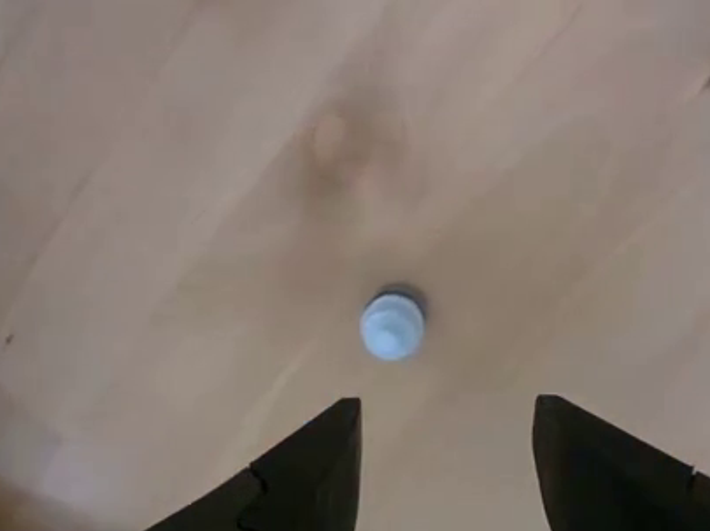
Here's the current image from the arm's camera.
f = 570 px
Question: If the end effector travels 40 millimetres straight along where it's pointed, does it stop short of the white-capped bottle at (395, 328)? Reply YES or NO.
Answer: YES

